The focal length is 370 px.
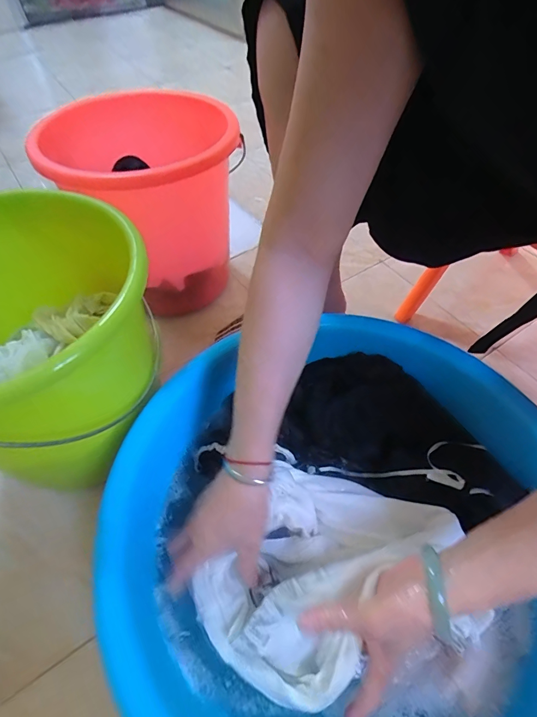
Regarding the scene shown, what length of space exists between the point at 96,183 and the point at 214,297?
324mm

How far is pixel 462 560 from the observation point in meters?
0.300

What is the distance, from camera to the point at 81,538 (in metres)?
0.512

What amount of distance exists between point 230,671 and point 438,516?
10.24 inches

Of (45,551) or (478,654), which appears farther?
(45,551)

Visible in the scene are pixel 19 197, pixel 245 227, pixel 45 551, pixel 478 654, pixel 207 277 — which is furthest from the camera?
pixel 245 227

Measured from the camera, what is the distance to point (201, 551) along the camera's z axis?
1.218ft

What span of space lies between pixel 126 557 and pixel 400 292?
0.668 metres

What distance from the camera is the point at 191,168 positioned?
0.506m

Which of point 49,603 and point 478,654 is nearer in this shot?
point 478,654

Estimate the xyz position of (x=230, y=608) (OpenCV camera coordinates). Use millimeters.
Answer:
(-41, 264, 396)

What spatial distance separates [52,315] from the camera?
0.501 meters

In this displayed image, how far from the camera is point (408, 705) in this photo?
353mm

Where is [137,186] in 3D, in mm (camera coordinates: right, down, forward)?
(-172, -227, 492)

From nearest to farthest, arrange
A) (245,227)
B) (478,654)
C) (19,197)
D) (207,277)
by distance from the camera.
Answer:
1. (478,654)
2. (19,197)
3. (207,277)
4. (245,227)

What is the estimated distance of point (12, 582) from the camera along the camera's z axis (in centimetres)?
47.2

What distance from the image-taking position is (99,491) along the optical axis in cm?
53.7

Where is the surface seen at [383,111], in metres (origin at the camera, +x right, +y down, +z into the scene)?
(0.078, -0.165, 0.251)

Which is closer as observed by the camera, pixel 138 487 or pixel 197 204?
pixel 138 487

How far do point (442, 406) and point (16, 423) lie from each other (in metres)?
0.485

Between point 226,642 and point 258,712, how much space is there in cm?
6.2

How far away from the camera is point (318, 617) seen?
1.038ft

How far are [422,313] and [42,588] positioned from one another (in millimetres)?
770
